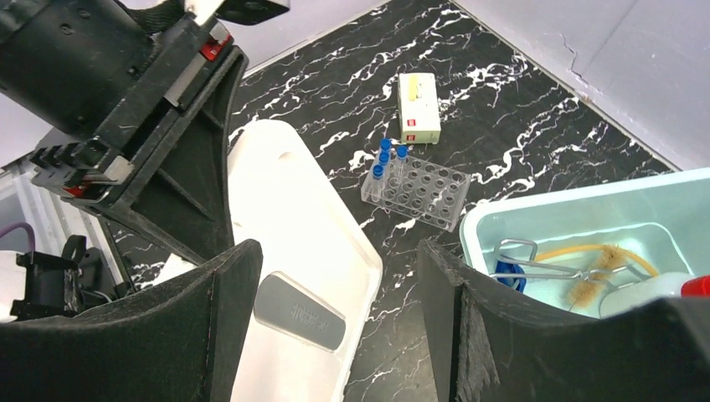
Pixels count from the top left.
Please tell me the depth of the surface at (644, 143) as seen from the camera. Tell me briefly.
The z-distance from the camera to the surface at (644, 143) is 53.5 centimetres.

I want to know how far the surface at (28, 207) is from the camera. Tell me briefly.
The surface at (28, 207) lies at roughly 54.3 centimetres from the camera.

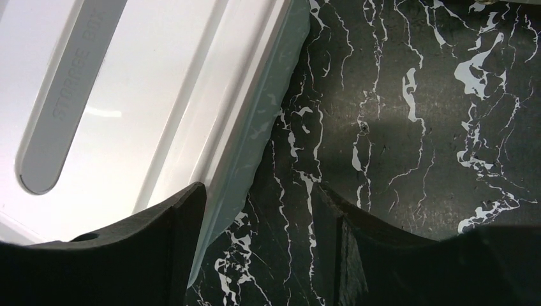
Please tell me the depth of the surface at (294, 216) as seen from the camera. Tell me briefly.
The z-distance from the camera to the surface at (294, 216) is 32.9 centimetres.

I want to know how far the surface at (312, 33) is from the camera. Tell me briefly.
The surface at (312, 33) lies at roughly 29.9 centimetres from the camera.

